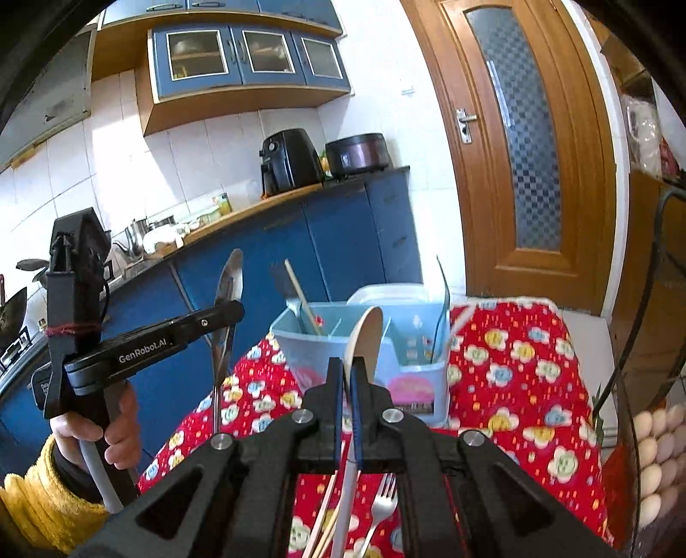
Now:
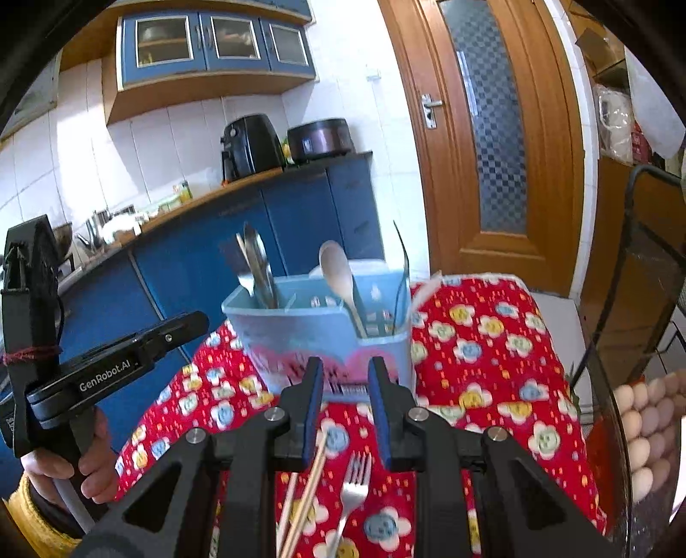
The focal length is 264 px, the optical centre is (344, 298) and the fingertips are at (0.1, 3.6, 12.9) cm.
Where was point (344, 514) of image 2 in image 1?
[373, 524]
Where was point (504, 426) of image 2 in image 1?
[527, 449]
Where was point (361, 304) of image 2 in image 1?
[402, 331]
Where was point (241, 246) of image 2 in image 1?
[289, 272]
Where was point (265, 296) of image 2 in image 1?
[310, 321]
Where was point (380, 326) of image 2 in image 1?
[420, 351]
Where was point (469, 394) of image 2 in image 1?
[498, 417]
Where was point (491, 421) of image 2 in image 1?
[516, 444]
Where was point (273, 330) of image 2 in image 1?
[318, 354]
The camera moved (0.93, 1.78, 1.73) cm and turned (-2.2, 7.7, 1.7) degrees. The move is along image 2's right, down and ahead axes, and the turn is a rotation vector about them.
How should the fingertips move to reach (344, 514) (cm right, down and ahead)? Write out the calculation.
Match in image 1: (373, 524)
Lens distortion: too large to triangulate
Estimated depth ≈ 17.5 cm
Right of the camera ≈ 0.0 cm
Down from the camera ≈ 19.1 cm
From the fingertips = (right, down, depth) - fingertips = (0.0, 19.1, 17.5) - (0.1, 3.6, 12.9) = (-0.1, 15.5, 4.6) cm
Between the fingers? no
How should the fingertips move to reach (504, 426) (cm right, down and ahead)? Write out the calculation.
Match in image 1: (527, 449)
Lens distortion: too large to triangulate
Estimated depth ≈ 20.0 cm
Right of the camera ≈ 15.7 cm
Down from the camera ≈ 12.5 cm
From the fingertips = (right, down, depth) - fingertips = (15.7, 12.5, 20.0) - (0.1, 3.6, 12.9) = (15.6, 8.9, 7.1) cm
Between the fingers? no
